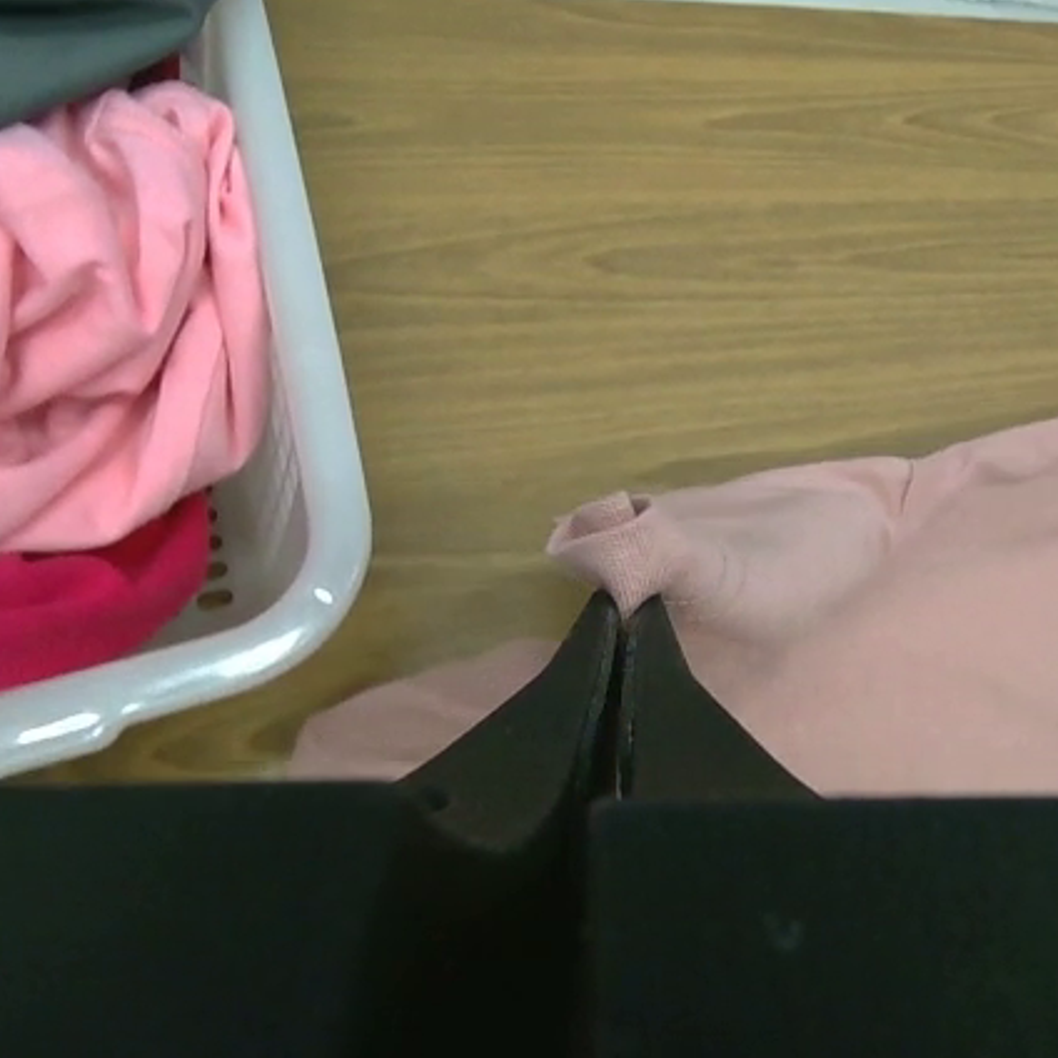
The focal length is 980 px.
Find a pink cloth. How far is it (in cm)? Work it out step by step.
Position in the image: (66, 330)
Opposite edges: (18, 125), (79, 547)
Size in the image = √((79 - 18)² + (547 - 125)²) = 426 px
Actual size ≈ 10.0 cm
Depth = focal length × actual size / size in the image = 980 × 10.0 / 426 = 23.0 cm
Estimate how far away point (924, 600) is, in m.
0.369
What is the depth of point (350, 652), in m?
0.324
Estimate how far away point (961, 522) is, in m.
0.379
